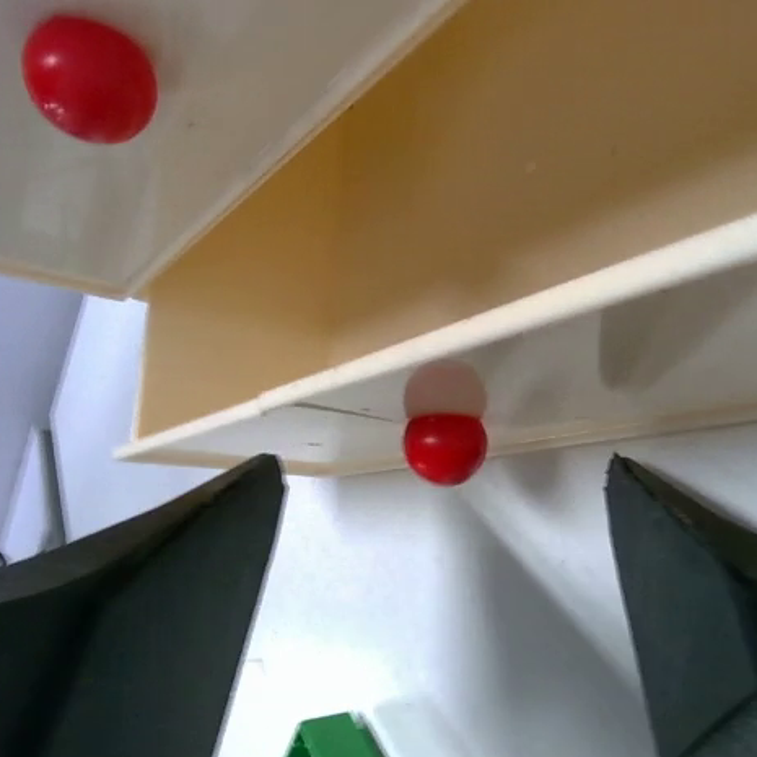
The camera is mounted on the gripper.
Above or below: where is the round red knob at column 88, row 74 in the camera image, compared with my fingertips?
above
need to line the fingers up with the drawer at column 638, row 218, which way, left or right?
right
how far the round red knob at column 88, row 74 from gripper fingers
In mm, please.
100 mm
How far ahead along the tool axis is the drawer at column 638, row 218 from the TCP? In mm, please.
55 mm
